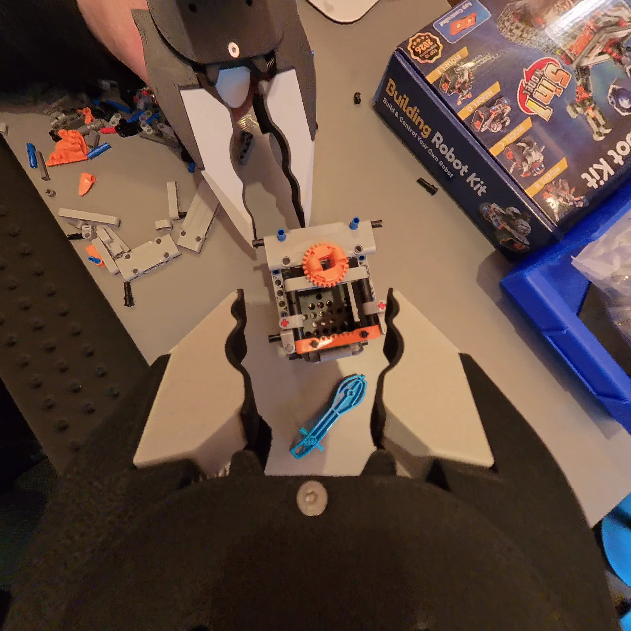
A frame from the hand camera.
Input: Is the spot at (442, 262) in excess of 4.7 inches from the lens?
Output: Yes.
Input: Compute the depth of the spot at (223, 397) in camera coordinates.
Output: 7.3 centimetres.
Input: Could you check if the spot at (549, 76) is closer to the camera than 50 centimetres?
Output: Yes.
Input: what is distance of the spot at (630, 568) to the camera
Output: 88.8 centimetres.
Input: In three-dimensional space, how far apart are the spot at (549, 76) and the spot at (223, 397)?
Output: 37.4 centimetres.
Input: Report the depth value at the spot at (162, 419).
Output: 6.7 centimetres.
